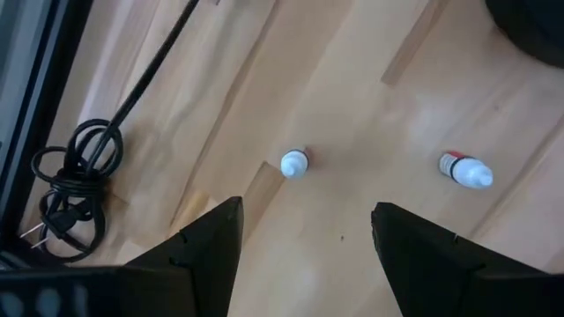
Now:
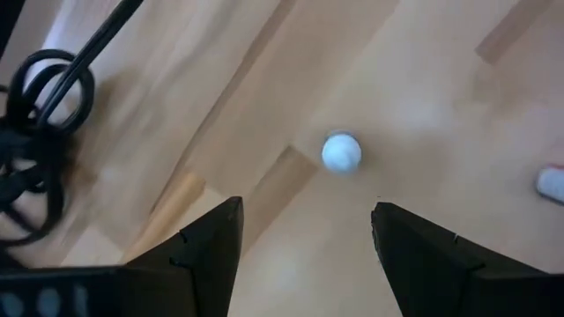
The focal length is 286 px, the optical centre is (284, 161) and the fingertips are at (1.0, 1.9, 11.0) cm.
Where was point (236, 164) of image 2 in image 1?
[228, 179]
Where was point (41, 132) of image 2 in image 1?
[90, 176]
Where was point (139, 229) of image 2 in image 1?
[163, 237]
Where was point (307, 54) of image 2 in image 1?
[267, 95]
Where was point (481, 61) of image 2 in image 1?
[386, 86]
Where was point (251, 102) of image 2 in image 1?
[233, 134]
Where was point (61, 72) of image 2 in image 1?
[98, 133]
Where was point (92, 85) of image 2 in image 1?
[121, 139]
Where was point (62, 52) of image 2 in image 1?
[98, 120]
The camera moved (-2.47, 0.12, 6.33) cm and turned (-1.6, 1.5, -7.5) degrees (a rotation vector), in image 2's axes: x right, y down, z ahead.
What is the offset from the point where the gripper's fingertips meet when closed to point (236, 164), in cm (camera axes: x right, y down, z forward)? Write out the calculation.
Match in image 1: (228, 179)
Lens distortion: small
With the camera's turn undone = (228, 179) rotated by (1.6, -1.5, 7.5) degrees = (219, 163)
Parallax in x = 219 - 236 = -17 px
Pixels from centre = 219 - 284 = -65 px
Depth = (focal length * move right - pixels from centre * move ahead) / parallax = (286 * (-2.47) - (-65) * 6.33) / (-17) = (-706.42 - (-411.45)) / (-17) = -294.97 / (-17) = 17.4 cm
Right of the camera = (x - centre x) * depth / focal length = (236 - 284) * 17.4 / 286 = -2.9 cm
Down from the camera = (y - centre y) * depth / focal length = (164 - 161) * 17.4 / 286 = 0.2 cm
From the fingertips = (right, down, depth) - fingertips = (-2.9, 0.2, 17.4) - (1.0, 1.9, 11.0) = (-3.9, -1.7, 6.4) cm
If I closed now, would that point be between the fingertips? no
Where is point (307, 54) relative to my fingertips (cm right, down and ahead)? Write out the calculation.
Match in image 1: (267, 95)
Lens distortion: small
With the camera's turn undone = (267, 95) rotated by (1.6, -1.5, 7.5) degrees = (269, 84)
Parallax in x = 269 - 307 = -38 px
Pixels from centre = 269 - 284 = -15 px
Depth = (focal length * move right - pixels from centre * move ahead) / parallax = (286 * (-2.47) - (-15) * 6.33) / (-38) = (-706.42 - (-94.95)) / (-38) = -611.47 / (-38) = 16.1 cm
Right of the camera = (x - centre x) * depth / focal length = (307 - 284) * 16.1 / 286 = 1.3 cm
Down from the camera = (y - centre y) * depth / focal length = (54 - 161) * 16.1 / 286 = -6.0 cm
From the fingertips = (right, down, depth) - fingertips = (1.3, -6.0, 16.1) - (1.0, 1.9, 11.0) = (0.3, -7.9, 5.1) cm
If I closed now, would that point be between the fingertips? no
